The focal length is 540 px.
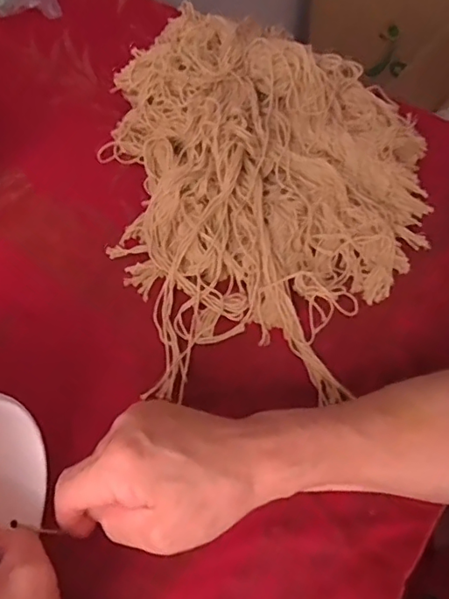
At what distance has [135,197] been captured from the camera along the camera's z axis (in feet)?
1.58

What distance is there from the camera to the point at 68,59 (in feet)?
1.96

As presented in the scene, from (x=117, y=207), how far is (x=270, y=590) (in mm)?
319

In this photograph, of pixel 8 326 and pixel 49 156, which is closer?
pixel 8 326

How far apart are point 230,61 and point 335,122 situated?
0.357 ft

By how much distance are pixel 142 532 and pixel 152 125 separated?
33.1 cm

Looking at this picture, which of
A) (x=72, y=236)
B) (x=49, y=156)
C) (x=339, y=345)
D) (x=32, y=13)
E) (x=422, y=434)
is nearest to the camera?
(x=422, y=434)

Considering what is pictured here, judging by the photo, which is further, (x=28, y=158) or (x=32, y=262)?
(x=28, y=158)

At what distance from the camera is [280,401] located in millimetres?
384

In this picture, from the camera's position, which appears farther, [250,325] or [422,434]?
[250,325]

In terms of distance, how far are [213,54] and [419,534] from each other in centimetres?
39.8

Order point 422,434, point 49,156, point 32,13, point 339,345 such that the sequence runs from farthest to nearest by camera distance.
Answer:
1. point 32,13
2. point 49,156
3. point 339,345
4. point 422,434

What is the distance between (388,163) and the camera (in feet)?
1.58

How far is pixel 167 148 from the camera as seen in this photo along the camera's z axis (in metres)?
0.46

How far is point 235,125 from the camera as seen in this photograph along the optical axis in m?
0.43

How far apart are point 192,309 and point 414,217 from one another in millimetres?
213

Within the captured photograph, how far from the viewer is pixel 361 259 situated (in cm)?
44.8

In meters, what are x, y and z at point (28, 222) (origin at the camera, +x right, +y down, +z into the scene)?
(-0.170, -0.067, 0.467)

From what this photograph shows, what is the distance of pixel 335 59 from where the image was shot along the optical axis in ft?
1.66

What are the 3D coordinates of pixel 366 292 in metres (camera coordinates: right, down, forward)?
(0.112, -0.006, 0.430)

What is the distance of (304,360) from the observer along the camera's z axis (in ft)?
1.30

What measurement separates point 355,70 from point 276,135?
0.13m

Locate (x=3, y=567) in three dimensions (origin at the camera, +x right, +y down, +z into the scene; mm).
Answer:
(-108, 129, 272)
